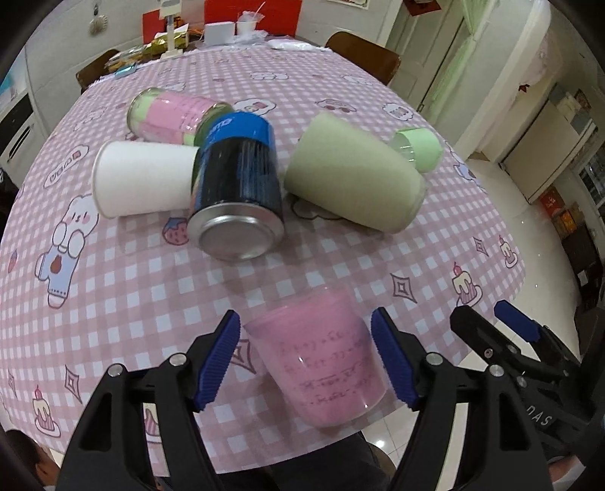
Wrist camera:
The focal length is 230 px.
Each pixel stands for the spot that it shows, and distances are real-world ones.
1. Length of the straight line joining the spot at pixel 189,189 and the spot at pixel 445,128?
93.9 inches
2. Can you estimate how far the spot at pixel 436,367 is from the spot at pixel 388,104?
19.4 inches
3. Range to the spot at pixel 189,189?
6.1 inches
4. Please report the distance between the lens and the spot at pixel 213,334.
3.5 inches
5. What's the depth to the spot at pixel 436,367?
2.6 inches
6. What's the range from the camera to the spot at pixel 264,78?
14.0 inches
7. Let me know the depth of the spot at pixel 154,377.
2.3 inches
